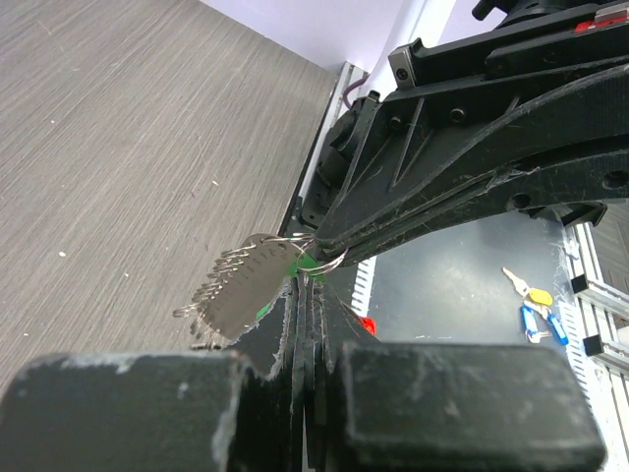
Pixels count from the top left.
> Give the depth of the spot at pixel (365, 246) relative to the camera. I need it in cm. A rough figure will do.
15 cm
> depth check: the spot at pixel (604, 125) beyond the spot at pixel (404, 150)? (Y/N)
N
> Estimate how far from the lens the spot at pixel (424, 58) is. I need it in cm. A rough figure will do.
17 cm
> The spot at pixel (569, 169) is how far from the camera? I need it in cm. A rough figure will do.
14 cm
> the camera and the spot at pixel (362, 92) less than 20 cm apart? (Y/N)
N
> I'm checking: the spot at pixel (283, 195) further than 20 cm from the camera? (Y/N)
Y
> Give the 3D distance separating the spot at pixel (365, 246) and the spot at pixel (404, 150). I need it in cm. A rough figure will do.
4 cm
